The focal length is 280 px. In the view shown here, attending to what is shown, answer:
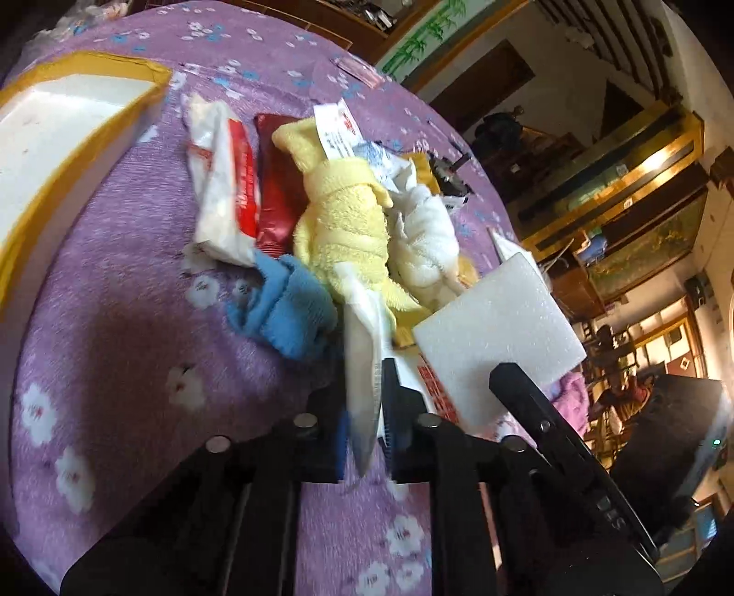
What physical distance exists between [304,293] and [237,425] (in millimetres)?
80

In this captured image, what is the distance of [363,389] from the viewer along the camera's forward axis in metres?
0.10

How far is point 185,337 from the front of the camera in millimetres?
131

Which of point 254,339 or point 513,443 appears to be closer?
point 513,443

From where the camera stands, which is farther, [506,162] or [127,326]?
[506,162]

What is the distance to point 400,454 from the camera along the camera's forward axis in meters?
0.07

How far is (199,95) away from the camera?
17.2 centimetres

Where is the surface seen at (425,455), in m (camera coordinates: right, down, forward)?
(0.018, 0.046, 0.073)

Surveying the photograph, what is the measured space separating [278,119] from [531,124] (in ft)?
11.68

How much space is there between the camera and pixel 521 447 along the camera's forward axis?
0.07 metres

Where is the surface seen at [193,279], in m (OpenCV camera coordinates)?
(-0.099, -0.012, 0.144)

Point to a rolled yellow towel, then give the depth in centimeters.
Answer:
[343, 219], 15.3 centimeters

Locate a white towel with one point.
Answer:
(427, 234)

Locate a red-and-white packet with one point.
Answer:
(224, 184)

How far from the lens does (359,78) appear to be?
38.5cm

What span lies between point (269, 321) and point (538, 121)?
3719 millimetres

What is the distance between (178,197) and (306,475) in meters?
0.18

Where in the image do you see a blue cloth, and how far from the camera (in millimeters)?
[289,312], 142 millimeters

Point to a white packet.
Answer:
(362, 330)

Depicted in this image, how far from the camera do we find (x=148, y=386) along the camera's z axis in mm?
109

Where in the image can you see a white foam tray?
(59, 137)

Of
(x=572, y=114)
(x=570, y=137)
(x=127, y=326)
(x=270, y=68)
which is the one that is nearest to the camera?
(x=127, y=326)

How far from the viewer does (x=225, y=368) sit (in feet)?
0.45
